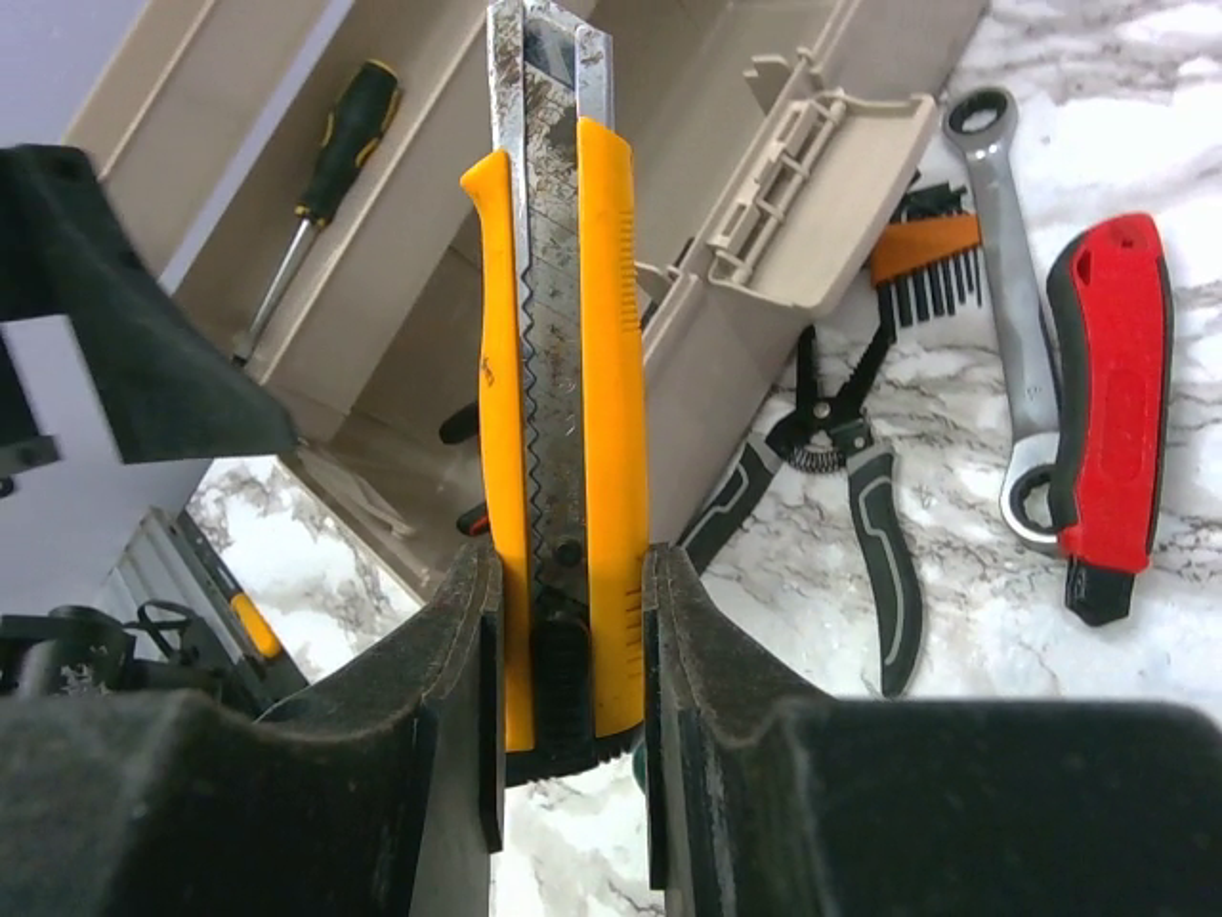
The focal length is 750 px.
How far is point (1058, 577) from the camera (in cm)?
27.4
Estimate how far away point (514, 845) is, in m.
0.365
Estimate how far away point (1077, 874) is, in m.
0.029
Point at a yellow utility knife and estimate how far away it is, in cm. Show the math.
Pixel: (562, 373)
Edges: (480, 393), (642, 384)
Apparent size = sqrt((642 - 480)^2 + (393 - 384)^2) = 162 px
Real size ≈ 2.8 cm
Depth = focal length * real size / apparent size = 750 * 2.8 / 162 = 13.0 cm
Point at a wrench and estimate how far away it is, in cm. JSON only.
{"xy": [982, 144], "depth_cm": 35.0}
